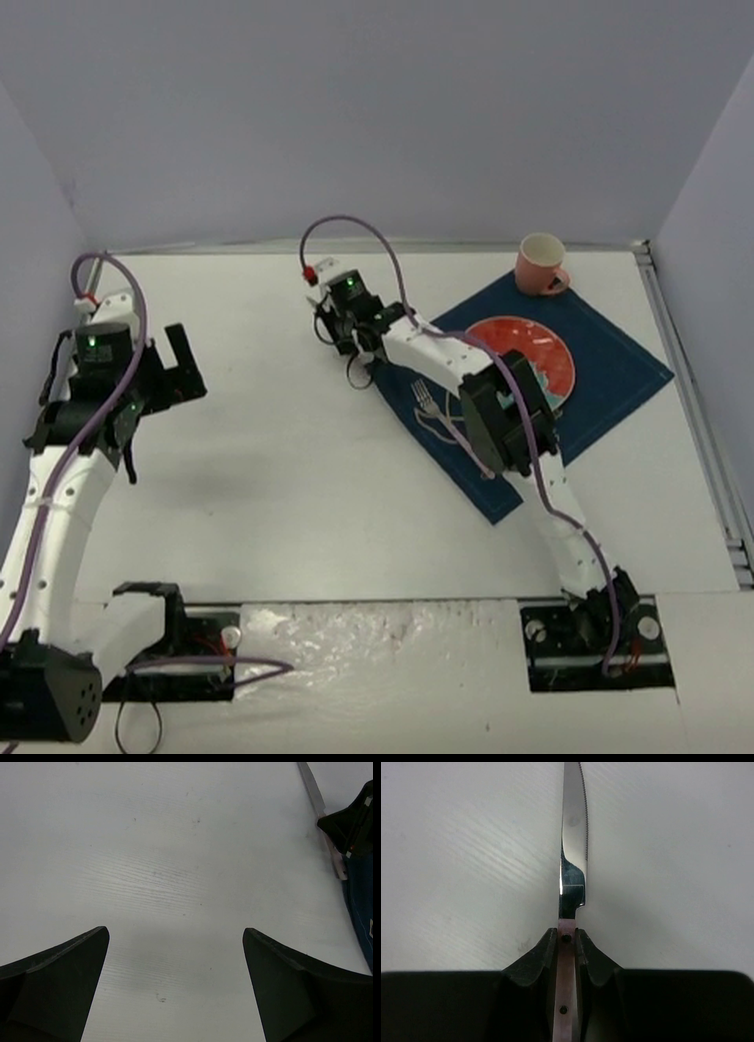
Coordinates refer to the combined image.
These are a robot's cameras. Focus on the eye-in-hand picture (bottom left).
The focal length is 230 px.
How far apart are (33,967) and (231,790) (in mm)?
369

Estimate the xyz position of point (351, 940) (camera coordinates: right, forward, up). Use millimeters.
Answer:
(291, 391, -60)

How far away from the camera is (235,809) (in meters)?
0.358

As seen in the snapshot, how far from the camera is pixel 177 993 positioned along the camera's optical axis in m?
0.339

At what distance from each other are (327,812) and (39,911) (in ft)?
1.576

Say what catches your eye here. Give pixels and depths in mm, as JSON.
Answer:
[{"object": "knife blade", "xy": [315, 794], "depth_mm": 381}]

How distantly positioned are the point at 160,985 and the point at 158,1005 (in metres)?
0.029

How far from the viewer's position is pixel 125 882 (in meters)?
0.328

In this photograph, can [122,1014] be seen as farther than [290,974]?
Yes

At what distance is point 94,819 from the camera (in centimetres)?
32.2

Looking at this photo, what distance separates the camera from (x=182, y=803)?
344 mm

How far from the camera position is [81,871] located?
318 millimetres

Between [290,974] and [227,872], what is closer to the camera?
[290,974]

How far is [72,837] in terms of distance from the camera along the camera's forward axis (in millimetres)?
316

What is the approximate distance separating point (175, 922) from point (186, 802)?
18.3cm

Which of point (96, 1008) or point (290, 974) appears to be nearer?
point (290, 974)

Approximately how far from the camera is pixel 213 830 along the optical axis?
13.83 inches

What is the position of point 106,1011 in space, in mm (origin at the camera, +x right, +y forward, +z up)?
(-111, 322, -150)
